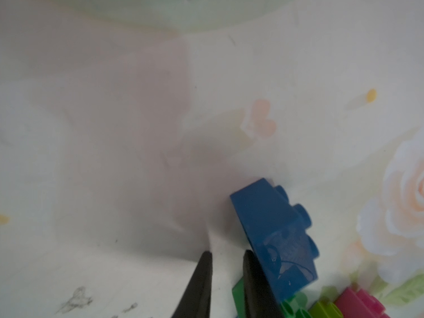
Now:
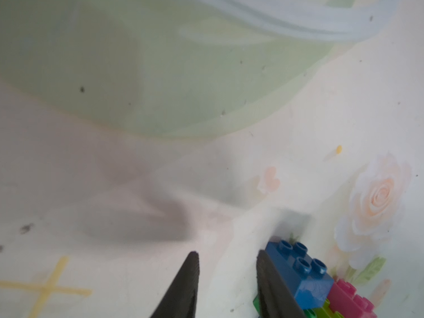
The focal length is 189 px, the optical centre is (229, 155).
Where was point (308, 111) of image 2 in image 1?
[324, 21]
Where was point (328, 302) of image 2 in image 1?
[339, 315]
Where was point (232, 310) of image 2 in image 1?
hidden
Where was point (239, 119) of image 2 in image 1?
[213, 12]
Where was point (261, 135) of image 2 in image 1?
[246, 45]
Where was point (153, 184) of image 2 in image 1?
[84, 86]
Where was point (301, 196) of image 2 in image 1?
[309, 156]
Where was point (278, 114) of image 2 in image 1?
[275, 16]
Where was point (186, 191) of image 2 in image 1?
[132, 108]
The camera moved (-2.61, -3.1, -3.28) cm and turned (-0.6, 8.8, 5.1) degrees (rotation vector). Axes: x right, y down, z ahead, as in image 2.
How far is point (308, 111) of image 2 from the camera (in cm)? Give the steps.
In image 1: (324, 21)
Lens distortion: small, but non-square pixels can throw off triangulation
Estimated depth ~ 11.7 cm
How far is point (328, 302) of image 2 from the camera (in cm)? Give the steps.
In image 1: (339, 315)
Lens distortion: small, but non-square pixels can throw off triangulation
Estimated depth ~ 16.5 cm
